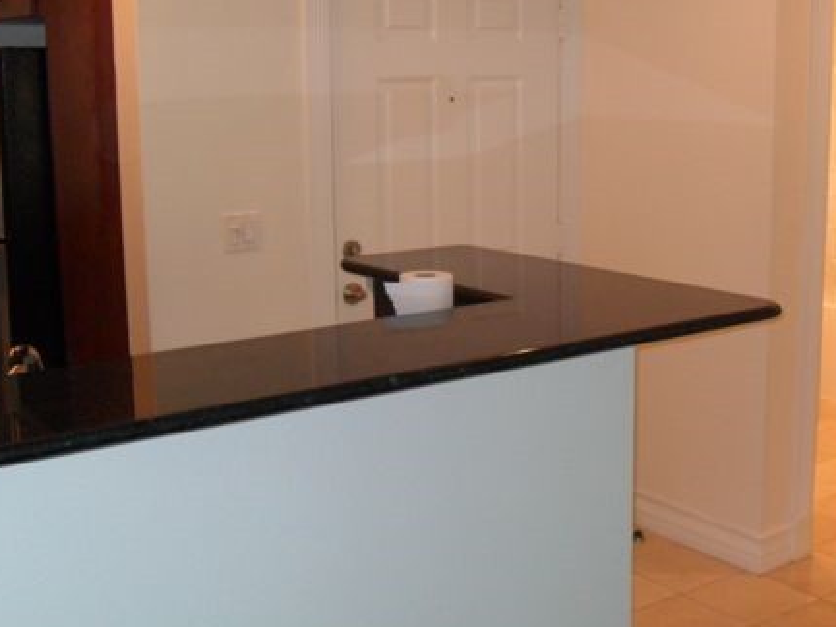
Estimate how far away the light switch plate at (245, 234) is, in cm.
372.1
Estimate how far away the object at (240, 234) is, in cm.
372.1
